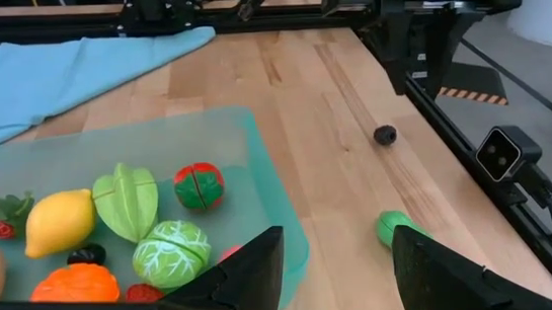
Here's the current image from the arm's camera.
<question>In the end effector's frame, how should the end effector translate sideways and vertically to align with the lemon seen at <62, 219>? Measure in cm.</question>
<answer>left 20.0, down 5.5</answer>
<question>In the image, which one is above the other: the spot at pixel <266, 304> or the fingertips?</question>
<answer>the fingertips</answer>
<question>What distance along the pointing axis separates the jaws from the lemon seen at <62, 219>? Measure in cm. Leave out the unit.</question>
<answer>13.1</answer>
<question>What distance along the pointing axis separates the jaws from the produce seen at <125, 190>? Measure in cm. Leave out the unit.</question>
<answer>15.3</answer>
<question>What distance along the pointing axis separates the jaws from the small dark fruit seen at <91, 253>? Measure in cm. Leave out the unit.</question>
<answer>11.9</answer>
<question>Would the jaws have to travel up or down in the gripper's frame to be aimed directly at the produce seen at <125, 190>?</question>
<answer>down</answer>
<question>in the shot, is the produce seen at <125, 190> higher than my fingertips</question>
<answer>yes</answer>
